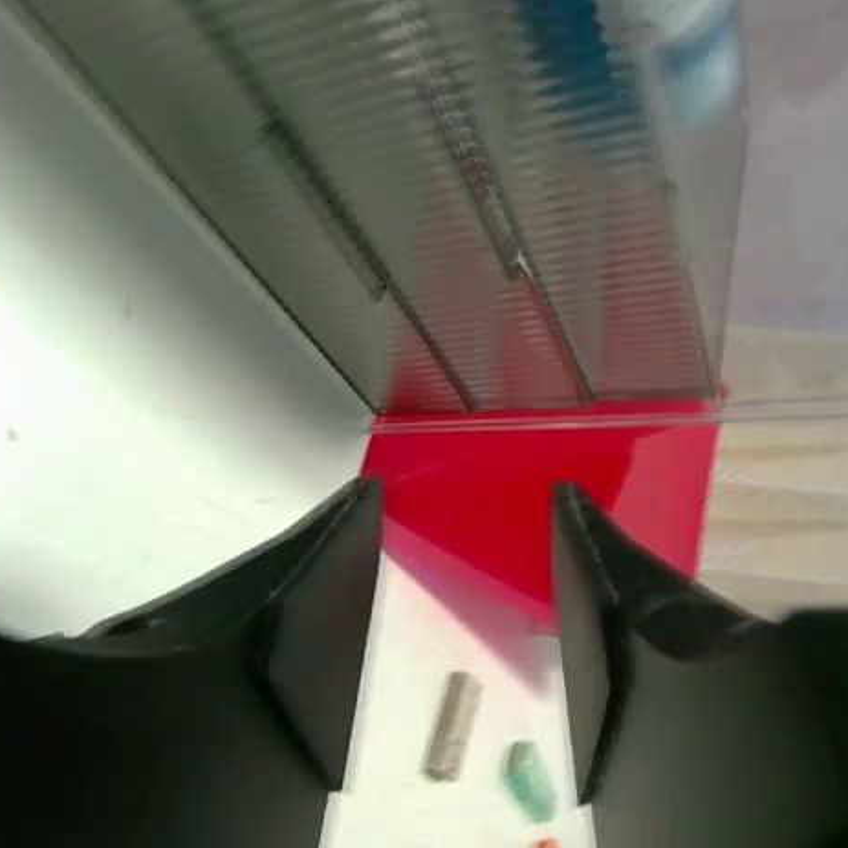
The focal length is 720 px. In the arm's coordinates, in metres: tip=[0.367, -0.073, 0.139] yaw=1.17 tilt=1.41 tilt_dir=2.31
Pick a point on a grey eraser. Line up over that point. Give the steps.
Grey eraser: pixel (453, 724)
Spot straight below the gripper: (49, 513)
Gap right in the picture ≈ 0.245 m
Gap up in the picture ≈ -0.093 m
Picture right, in the arm's axes = (cos(yaw), sin(yaw)) = (cos(1.17), sin(1.17)) = (0.390, 0.921)
Picture up, in the arm's axes = (-sin(yaw), cos(yaw)) = (-0.921, 0.390)
Move = gap right × picture right + gap up × picture up = 0.245 × (0.390, 0.921) + (-0.093) × (-0.921, 0.390) = (0.181, 0.189) m
Goal = tip + move = (0.367, -0.073) + (0.181, 0.189) = (0.548, 0.116) m
Distance to move = √(0.181² + 0.189²) = 0.262 m
Lined up already (within 0.02 m)? 0.262 ≥ 0.02, so no
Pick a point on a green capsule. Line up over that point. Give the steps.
Green capsule: pixel (532, 779)
Spot straight below the gripper: (49, 513)
Gap right in the picture ≈ 0.369 m
Gap up in the picture ≈ -0.148 m
Picture right, in the arm's axes = (cos(yaw), sin(yaw)) = (cos(1.17), sin(1.17)) = (0.390, 0.921)
Picture up, in the arm's axes = (-sin(yaw), cos(yaw)) = (-0.921, 0.390)
Move = gap right × picture right + gap up × picture up = 0.369 × (0.390, 0.921) + (-0.148) × (-0.921, 0.390) = (0.280, 0.282) m
Goal = tip + move = (0.367, -0.073) + (0.280, 0.282) = (0.647, 0.209) m
Distance to move = √(0.280² + 0.282²) = 0.397 m
Lined up already (within 0.02 m)? 0.397 ≥ 0.02, so no
